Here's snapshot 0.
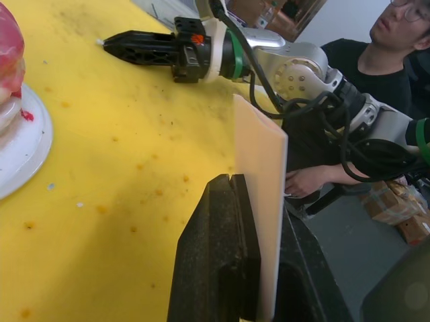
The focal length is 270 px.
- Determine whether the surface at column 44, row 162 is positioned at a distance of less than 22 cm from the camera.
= yes
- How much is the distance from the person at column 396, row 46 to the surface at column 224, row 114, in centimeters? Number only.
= 80.2
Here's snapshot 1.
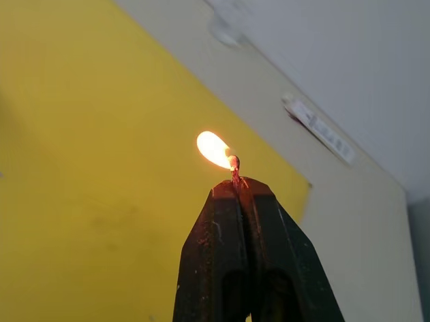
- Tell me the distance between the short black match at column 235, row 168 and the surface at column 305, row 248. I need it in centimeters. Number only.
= 4.4
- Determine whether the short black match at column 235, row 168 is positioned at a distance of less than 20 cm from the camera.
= yes
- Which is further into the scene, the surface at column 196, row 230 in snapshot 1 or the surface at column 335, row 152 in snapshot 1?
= surface at column 335, row 152 in snapshot 1
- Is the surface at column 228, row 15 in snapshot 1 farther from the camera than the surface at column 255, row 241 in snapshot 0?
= yes
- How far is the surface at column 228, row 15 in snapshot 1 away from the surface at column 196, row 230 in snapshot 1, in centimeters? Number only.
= 55.2
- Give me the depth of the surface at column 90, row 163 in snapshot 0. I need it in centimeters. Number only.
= 17.4
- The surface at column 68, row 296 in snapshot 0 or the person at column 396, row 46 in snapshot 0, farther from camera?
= person at column 396, row 46 in snapshot 0
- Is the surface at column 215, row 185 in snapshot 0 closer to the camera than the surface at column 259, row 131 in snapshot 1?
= yes
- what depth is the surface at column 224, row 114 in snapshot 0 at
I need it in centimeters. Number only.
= 31.2
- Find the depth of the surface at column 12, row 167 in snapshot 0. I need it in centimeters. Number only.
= 13.2
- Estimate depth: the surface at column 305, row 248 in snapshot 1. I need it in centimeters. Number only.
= 6.6
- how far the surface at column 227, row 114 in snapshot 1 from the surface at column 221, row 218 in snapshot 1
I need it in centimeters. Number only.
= 32.9
